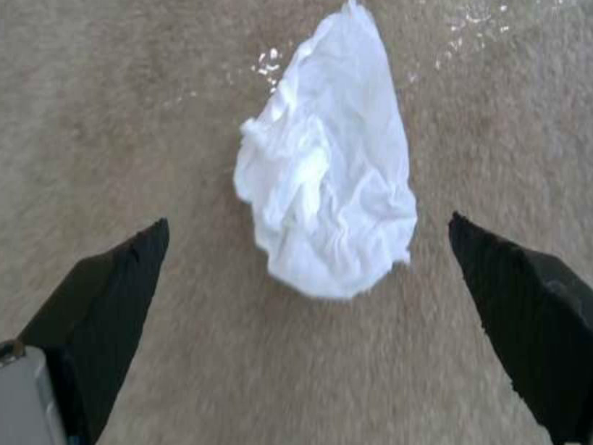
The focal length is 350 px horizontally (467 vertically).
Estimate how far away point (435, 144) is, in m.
0.186
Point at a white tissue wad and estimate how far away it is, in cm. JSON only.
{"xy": [322, 170], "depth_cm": 16.8}
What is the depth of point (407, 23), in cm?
19.3
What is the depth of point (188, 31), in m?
0.194
